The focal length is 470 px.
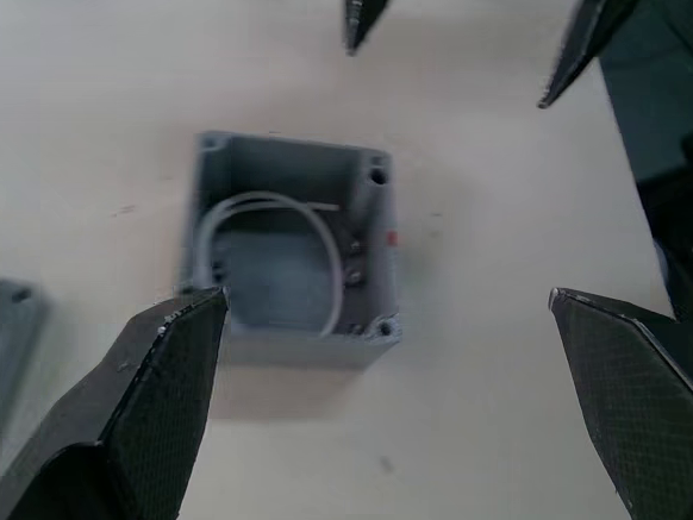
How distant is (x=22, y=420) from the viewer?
159mm

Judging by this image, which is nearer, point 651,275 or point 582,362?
point 582,362

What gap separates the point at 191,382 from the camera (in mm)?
78

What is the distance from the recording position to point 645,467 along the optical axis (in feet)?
0.224

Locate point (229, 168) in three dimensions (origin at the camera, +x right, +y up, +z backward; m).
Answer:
(-0.045, 0.035, -0.180)

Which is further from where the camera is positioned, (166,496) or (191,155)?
(191,155)

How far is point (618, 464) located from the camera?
0.249 ft

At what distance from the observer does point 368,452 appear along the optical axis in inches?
6.81

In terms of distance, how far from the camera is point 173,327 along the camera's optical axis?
0.073m

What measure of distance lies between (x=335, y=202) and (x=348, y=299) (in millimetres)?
43

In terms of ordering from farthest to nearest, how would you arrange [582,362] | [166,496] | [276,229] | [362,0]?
1. [276,229]
2. [362,0]
3. [582,362]
4. [166,496]

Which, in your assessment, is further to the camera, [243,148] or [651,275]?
[651,275]

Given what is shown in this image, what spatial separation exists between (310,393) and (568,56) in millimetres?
144

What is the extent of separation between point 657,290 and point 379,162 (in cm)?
16.3

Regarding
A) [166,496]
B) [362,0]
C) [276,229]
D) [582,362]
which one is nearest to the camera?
[166,496]

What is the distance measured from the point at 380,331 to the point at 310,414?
0.046m

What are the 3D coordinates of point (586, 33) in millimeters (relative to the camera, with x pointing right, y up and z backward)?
(74, 70, -145)

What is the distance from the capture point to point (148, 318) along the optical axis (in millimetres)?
76

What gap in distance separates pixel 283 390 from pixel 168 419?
0.112 m

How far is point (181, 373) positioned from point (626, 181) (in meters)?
0.270

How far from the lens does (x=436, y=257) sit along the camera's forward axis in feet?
0.705

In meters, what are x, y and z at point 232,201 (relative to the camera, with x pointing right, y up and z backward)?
(-0.046, 0.023, -0.189)

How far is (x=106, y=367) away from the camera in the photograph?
0.065 metres
